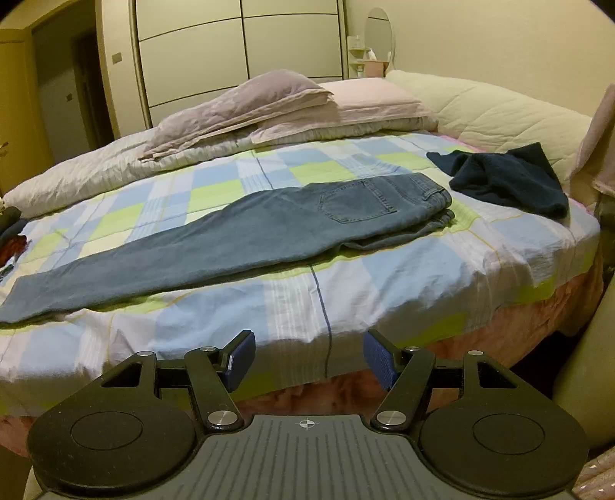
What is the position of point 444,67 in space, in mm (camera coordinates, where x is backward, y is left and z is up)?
(-1017, -652, 969)

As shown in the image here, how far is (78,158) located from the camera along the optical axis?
949 millimetres

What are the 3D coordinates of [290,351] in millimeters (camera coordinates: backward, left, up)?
(-291, 19, -87)

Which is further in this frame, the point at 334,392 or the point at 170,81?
the point at 170,81

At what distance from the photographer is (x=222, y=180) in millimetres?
742

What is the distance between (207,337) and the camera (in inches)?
11.53

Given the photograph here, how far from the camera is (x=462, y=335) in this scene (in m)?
0.361

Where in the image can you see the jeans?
[246, 235]

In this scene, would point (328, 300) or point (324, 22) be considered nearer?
point (328, 300)

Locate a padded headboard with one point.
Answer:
(492, 112)

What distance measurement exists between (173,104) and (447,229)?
7.231 ft

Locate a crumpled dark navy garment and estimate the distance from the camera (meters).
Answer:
(507, 177), 0.463 meters

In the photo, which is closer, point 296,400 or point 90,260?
point 296,400

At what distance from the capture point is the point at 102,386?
0.198ft

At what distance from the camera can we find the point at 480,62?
2.692 ft

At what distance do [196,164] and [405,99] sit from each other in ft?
2.682

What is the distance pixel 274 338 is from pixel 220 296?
0.093 m

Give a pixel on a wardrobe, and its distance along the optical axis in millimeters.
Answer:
[238,54], 1665 millimeters

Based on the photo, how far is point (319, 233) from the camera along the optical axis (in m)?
0.431

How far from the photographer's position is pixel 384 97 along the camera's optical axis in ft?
3.049

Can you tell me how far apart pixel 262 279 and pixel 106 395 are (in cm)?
30.6
